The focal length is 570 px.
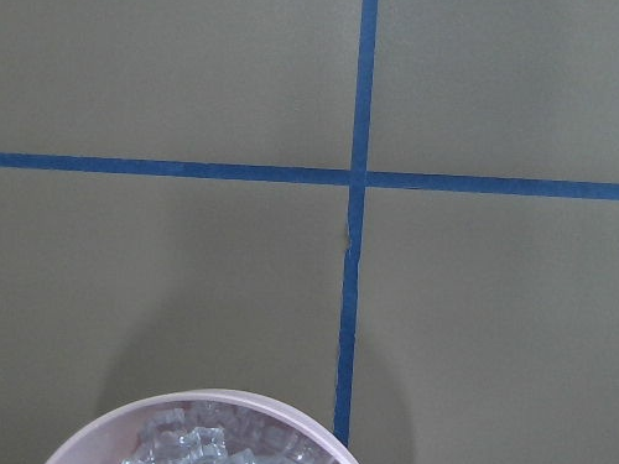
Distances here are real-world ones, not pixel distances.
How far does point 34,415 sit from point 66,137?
0.19m

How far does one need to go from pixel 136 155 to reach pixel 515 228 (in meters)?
0.25

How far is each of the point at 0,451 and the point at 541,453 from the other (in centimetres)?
35.4

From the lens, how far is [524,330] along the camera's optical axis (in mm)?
352

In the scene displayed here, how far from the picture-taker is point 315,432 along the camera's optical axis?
0.27 meters

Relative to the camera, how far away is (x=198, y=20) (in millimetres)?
381

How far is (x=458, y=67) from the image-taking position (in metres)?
0.36

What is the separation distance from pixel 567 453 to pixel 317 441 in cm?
17.5

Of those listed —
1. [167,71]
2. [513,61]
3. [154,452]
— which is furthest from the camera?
[167,71]

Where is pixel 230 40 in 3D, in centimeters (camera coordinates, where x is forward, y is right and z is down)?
(37.8, -5.2, -12.8)

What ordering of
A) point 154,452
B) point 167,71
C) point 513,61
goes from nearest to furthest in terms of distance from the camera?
point 154,452, point 513,61, point 167,71

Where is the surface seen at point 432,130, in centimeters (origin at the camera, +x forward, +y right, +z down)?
(36.0, 7.8, -6.4)

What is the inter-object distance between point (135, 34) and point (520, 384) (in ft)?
1.11

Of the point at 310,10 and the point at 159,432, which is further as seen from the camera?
the point at 310,10

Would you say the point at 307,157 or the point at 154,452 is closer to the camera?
the point at 154,452

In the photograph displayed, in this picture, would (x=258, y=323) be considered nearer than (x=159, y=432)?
No

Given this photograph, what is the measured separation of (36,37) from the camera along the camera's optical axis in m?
0.40

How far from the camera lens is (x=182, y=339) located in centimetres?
38.0

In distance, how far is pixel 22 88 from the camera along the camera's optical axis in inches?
15.66

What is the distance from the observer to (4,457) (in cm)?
39.6

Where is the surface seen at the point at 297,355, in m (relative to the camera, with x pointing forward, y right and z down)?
(0.370, -0.007, 0.079)

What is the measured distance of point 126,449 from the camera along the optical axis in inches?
13.33

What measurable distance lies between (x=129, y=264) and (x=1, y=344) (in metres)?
0.11
